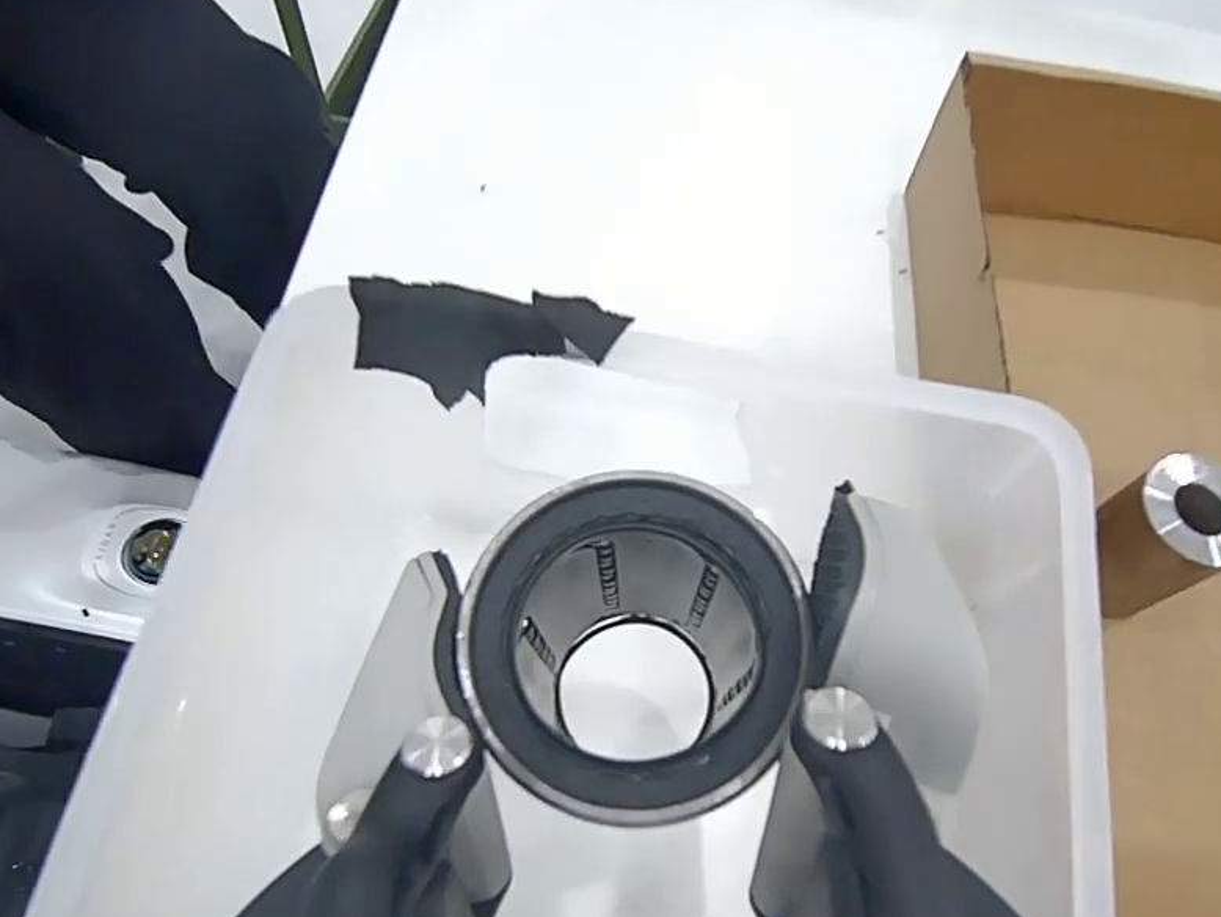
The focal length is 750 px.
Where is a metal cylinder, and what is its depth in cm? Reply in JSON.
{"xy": [1176, 523], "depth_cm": 21.7}
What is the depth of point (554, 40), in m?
0.37
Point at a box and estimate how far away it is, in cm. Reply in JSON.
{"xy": [1159, 341], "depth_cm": 30.7}
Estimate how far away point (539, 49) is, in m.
0.36
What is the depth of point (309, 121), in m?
0.54
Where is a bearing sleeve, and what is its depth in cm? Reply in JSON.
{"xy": [636, 506], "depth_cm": 11.3}
